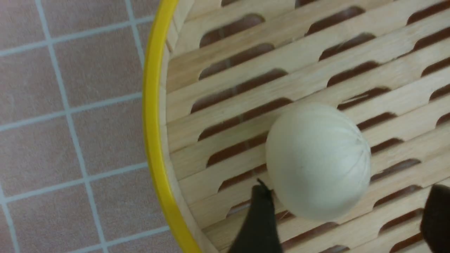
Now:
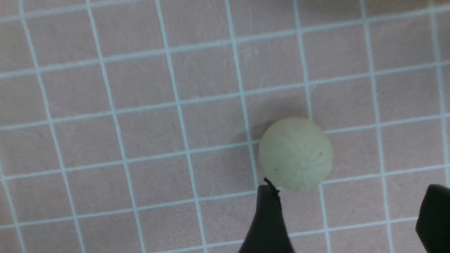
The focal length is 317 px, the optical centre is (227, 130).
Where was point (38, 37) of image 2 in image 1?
out of view
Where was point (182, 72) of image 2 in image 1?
out of view
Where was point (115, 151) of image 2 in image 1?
out of view
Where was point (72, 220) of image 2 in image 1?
out of view
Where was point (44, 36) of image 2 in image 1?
out of view
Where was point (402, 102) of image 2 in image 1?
out of view
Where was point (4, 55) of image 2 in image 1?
out of view
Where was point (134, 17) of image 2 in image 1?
out of view
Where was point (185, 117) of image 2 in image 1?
out of view
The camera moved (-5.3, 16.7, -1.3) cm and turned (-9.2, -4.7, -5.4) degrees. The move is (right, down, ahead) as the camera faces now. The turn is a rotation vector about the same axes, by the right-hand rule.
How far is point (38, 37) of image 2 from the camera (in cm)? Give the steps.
Match in image 1: out of view, so can't triangulate
Estimated depth ≈ 23.0 cm
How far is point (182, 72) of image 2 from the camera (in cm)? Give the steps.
Match in image 1: out of view, so can't triangulate
Estimated depth ≈ 23.3 cm
